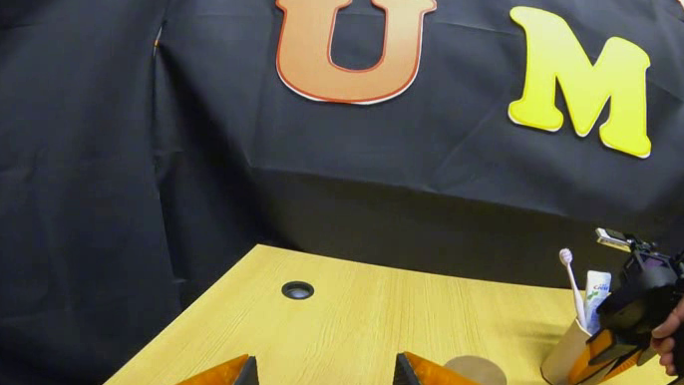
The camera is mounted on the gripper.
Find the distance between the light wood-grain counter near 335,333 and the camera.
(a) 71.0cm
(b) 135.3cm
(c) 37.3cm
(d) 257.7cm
c
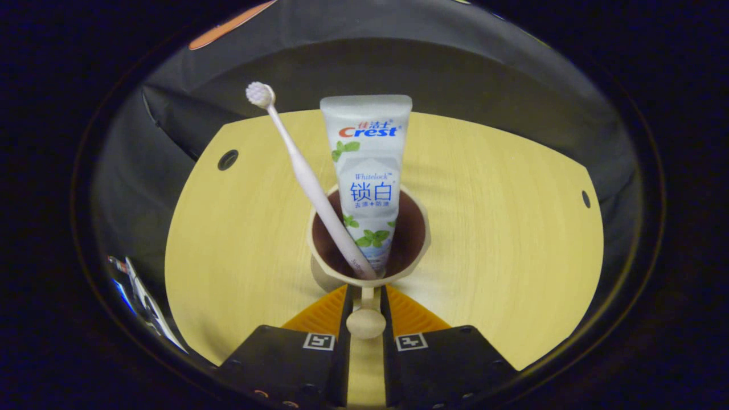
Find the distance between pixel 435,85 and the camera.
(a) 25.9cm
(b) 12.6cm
a
